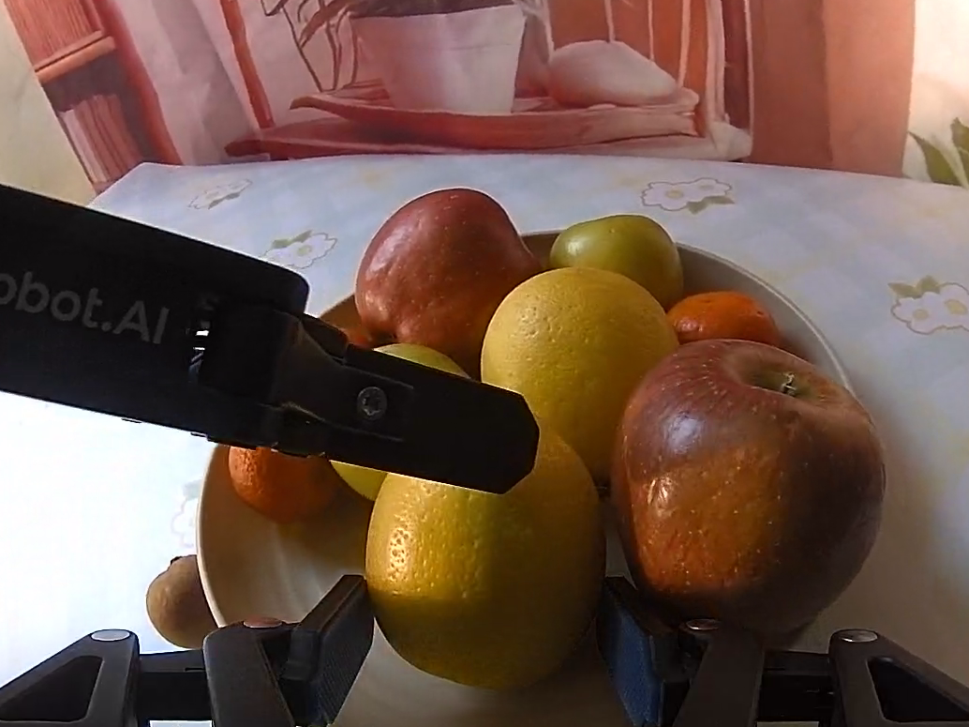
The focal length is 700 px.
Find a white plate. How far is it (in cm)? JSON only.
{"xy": [271, 569], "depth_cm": 19.9}
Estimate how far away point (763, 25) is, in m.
0.36
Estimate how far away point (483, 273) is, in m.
0.21
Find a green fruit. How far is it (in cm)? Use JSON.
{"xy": [630, 244], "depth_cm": 21.0}
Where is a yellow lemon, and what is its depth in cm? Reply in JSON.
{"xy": [484, 586], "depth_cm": 11.6}
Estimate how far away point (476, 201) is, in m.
0.22
